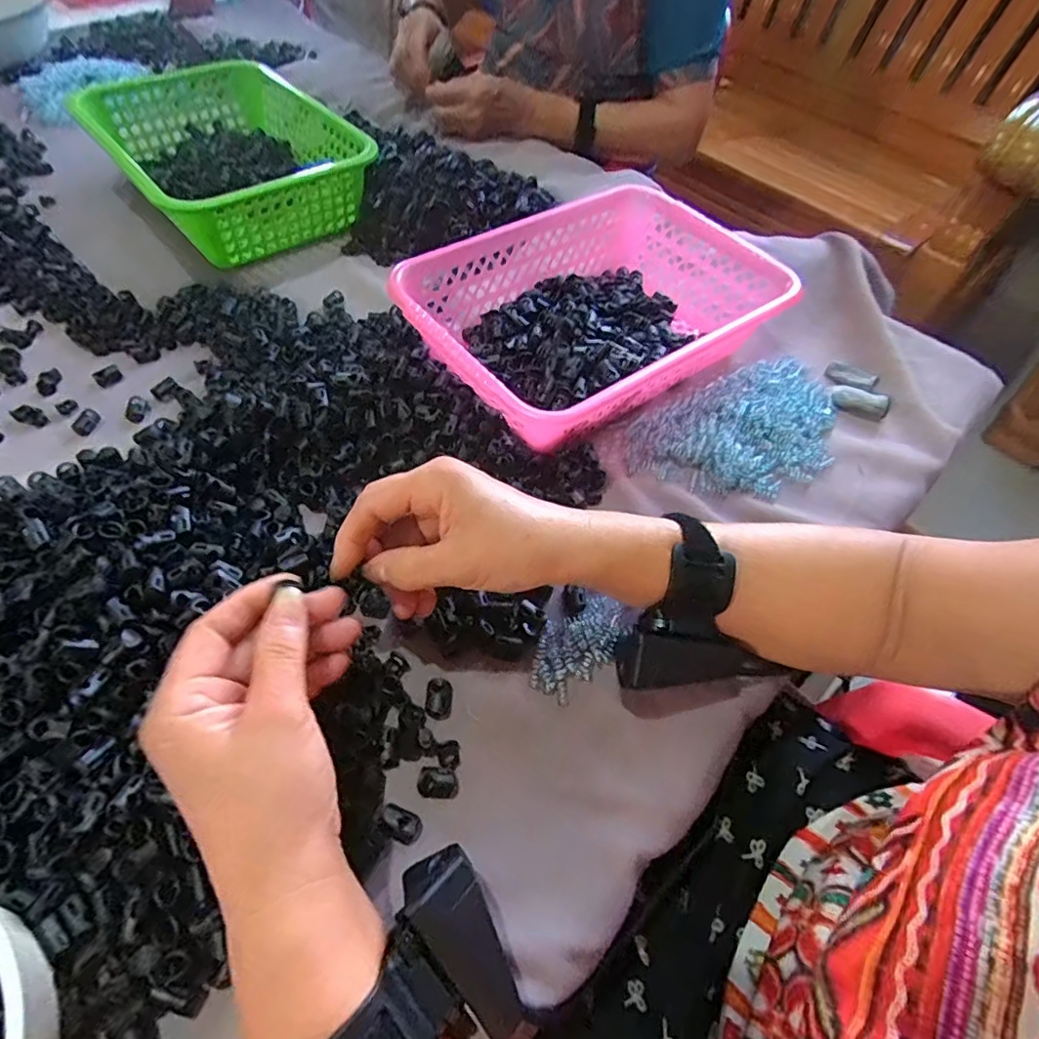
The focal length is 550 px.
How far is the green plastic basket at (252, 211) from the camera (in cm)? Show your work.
Endpoints: (91, 137), (373, 139)
Physical size ≈ 30.8 cm
Apparent size = sqrt((373 - 91)^2 + (139 - 137)^2) = 282 px
Depth = focal length * physical size / apparent size = 550 * 30.8 / 282 = 60.1 cm
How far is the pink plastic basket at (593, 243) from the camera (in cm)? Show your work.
Endpoints: (388, 277), (801, 292)
Physical size ≈ 36.7 cm
Apparent size = sqrt((801 - 388)^2 + (292 - 277)^2) = 413 px
Depth = focal length * physical size / apparent size = 550 * 36.7 / 413 = 48.9 cm
